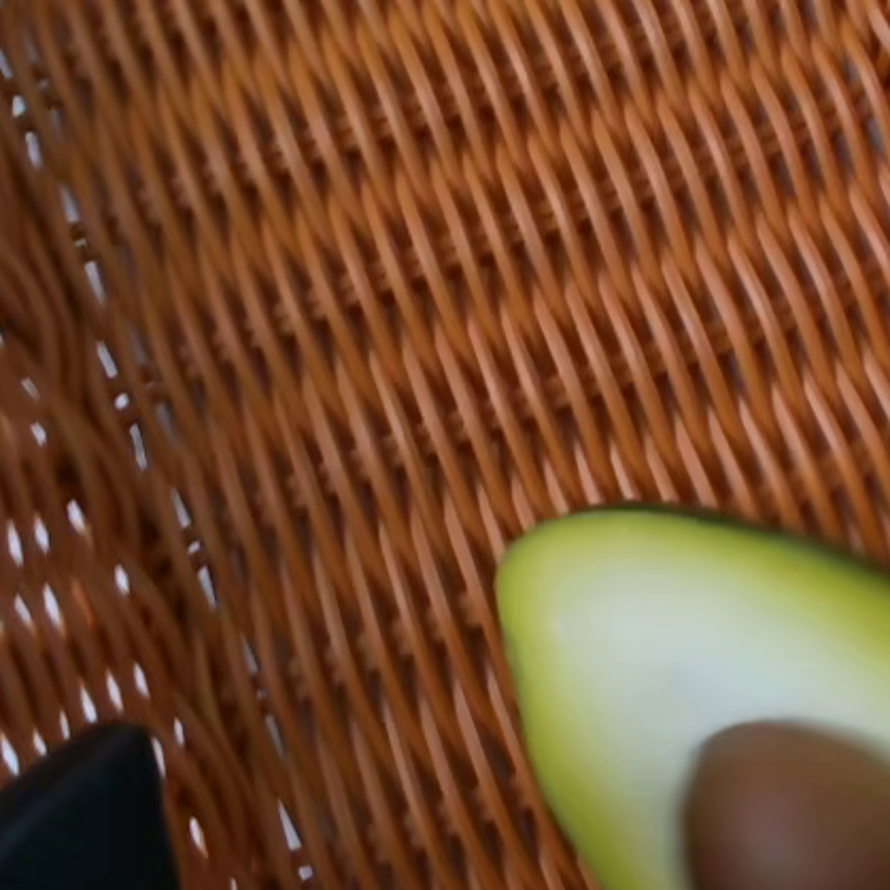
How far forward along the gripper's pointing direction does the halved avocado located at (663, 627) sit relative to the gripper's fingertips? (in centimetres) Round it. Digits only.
3

